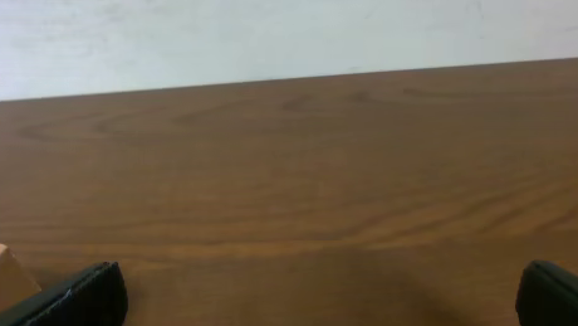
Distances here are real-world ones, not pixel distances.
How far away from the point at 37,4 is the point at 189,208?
1.176 ft

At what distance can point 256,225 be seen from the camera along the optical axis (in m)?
0.36

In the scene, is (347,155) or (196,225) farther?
(347,155)

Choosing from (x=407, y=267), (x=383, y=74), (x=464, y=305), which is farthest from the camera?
(x=383, y=74)

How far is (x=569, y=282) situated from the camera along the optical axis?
7.8cm

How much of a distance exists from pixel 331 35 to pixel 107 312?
1.740 ft

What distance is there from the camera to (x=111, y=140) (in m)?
0.50

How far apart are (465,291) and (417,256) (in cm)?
4.3

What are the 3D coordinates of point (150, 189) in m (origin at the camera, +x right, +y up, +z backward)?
(-0.136, -0.026, -0.415)

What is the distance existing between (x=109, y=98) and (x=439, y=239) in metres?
0.49

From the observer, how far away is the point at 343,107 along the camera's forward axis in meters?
0.53

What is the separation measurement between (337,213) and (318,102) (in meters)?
0.22

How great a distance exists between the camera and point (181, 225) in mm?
366

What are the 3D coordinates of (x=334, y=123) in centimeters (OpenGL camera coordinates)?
(5.6, 4.7, -49.0)

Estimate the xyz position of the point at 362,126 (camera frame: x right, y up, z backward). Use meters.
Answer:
(0.088, 0.044, -0.482)

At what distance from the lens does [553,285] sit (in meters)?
0.08

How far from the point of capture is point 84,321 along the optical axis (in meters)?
0.09

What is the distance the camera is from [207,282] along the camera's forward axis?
31.2 cm

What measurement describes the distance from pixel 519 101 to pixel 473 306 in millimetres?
337

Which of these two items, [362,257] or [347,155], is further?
[347,155]

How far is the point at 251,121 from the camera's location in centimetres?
51.2

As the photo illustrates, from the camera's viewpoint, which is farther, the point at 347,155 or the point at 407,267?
the point at 347,155

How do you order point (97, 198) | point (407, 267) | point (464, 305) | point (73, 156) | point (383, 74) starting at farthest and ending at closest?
point (383, 74)
point (73, 156)
point (97, 198)
point (407, 267)
point (464, 305)
